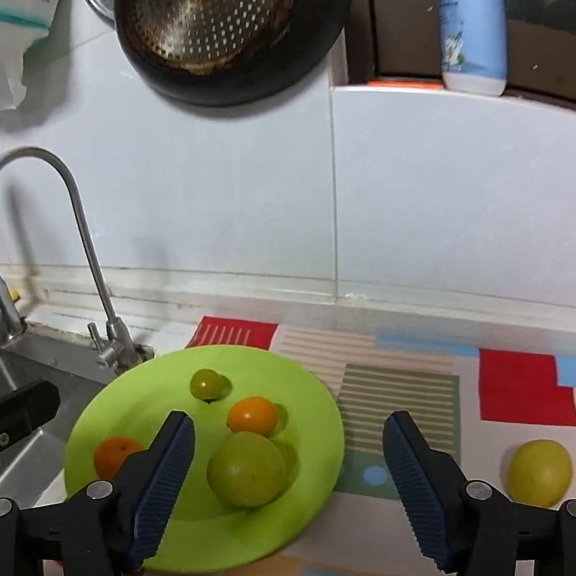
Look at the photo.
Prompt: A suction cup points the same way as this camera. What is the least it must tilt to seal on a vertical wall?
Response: ~29 deg

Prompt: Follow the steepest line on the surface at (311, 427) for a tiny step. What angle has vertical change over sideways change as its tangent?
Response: ~16 deg

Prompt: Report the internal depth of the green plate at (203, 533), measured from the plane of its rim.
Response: ~1.6 centimeters

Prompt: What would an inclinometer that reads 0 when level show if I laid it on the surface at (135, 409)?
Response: ~18 deg

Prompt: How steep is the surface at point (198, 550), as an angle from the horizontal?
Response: ~17 deg

